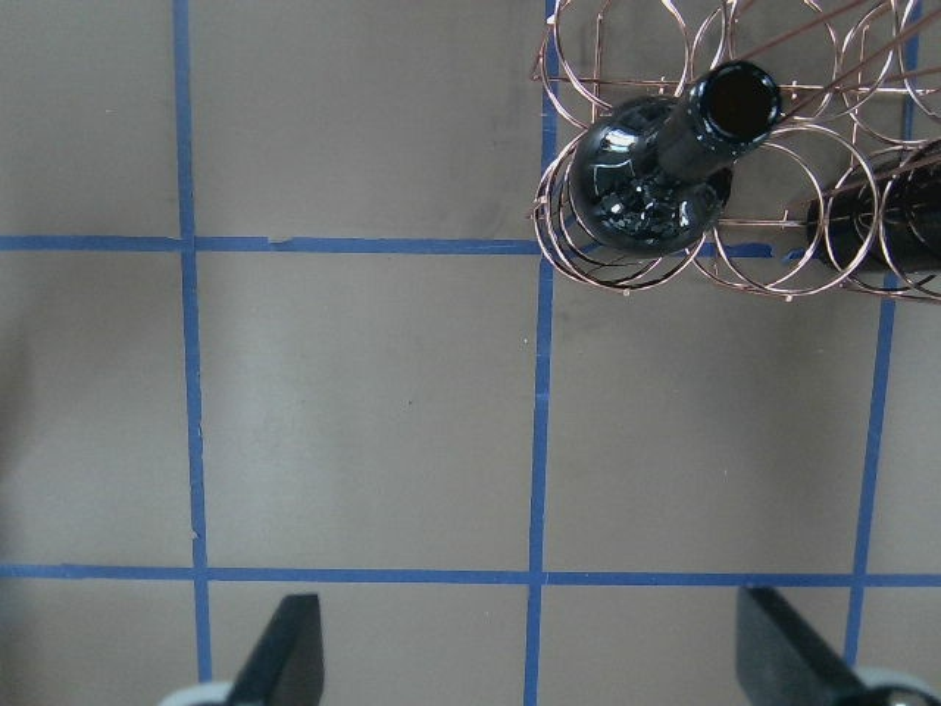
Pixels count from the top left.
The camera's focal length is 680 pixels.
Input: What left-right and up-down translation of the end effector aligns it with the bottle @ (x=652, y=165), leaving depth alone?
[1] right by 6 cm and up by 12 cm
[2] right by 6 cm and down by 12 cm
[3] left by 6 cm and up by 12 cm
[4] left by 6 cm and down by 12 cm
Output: 1
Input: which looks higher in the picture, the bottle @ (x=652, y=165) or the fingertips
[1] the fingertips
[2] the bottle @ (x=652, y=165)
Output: 2
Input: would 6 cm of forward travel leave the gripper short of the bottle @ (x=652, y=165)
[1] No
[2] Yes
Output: 2
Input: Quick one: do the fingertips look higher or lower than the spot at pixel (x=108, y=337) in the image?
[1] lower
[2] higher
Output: 1
